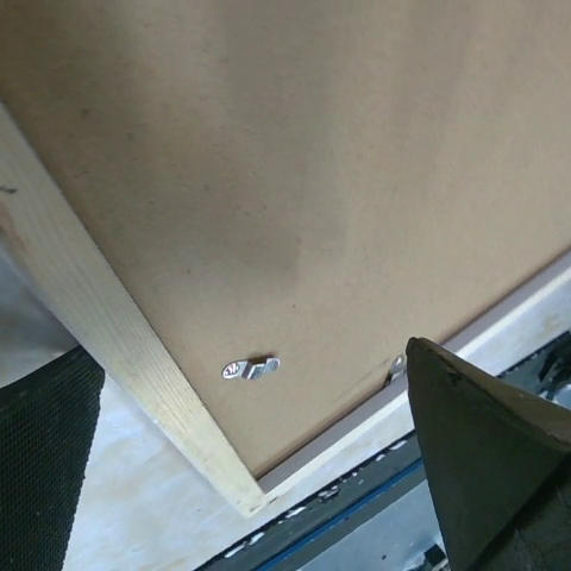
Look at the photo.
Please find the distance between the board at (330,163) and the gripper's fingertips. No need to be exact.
6 centimetres
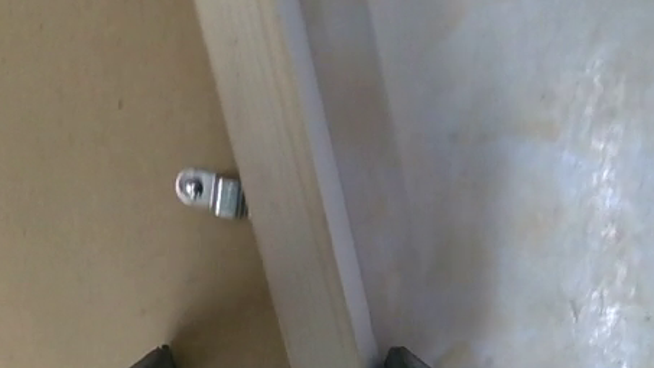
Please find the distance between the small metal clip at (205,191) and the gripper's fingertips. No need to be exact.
4 centimetres
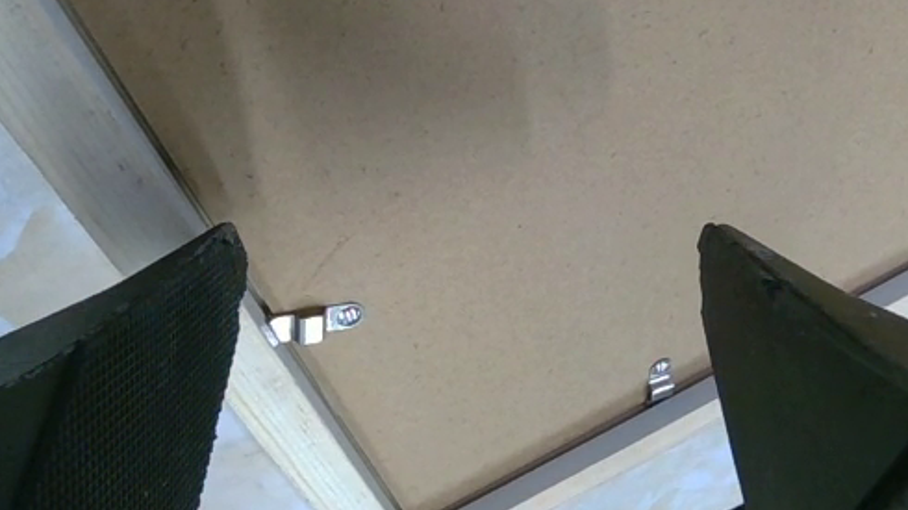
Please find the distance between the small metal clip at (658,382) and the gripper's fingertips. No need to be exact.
14 centimetres
